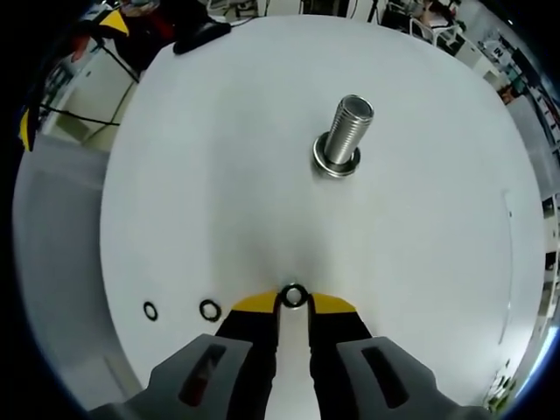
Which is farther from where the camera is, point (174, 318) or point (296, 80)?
point (296, 80)

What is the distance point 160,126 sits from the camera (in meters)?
0.155

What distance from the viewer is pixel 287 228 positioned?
132 millimetres

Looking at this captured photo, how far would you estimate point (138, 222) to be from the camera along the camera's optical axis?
0.135 meters

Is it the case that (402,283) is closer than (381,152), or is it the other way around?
(402,283)

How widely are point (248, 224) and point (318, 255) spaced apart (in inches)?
2.16

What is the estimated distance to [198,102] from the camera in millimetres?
159

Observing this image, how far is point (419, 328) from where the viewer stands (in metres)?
0.112

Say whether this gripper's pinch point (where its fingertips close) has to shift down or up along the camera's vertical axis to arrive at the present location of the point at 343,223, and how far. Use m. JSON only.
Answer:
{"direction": "up", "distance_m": 0.055}

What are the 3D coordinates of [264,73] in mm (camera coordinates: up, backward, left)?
(159, -165, 24)

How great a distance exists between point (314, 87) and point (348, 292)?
19.5cm

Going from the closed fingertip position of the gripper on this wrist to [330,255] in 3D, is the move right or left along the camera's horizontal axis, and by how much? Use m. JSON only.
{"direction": "right", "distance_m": 0.028}

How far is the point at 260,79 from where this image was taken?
0.163m

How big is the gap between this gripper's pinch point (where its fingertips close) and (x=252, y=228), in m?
0.059

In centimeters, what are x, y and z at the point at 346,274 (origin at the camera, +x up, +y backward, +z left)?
(-4.3, -12.5, -4.4)

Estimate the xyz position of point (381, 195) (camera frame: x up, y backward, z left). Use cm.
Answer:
(1.5, -13.6, -7.7)

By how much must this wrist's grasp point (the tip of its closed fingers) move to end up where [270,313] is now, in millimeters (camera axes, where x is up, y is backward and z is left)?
(14, 46, 11)

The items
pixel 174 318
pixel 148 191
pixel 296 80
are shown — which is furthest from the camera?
pixel 296 80

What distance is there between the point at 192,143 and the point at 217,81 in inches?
3.55

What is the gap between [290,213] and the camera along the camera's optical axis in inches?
5.29

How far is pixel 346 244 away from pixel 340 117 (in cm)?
8.7

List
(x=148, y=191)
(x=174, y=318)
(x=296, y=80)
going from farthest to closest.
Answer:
(x=296, y=80)
(x=148, y=191)
(x=174, y=318)

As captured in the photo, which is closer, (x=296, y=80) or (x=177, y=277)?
(x=177, y=277)

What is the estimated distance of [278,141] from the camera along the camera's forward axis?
0.146m

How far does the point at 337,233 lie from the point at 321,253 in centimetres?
1.9

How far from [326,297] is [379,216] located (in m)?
0.076

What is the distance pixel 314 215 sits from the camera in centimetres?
13.4
